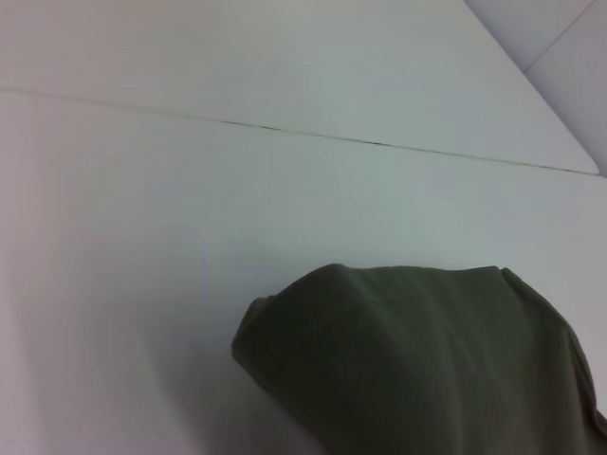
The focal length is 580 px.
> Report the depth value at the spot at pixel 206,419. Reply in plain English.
The spot at pixel 206,419 is at a depth of 236 millimetres.
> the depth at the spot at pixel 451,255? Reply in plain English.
From the lens, the spot at pixel 451,255 is about 425 millimetres away.
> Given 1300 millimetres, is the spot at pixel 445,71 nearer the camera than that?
Yes
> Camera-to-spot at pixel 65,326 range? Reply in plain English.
From where the picture was taken, the spot at pixel 65,326 is about 229 millimetres away.
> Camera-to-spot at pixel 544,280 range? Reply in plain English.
The depth of the spot at pixel 544,280 is 483 millimetres.
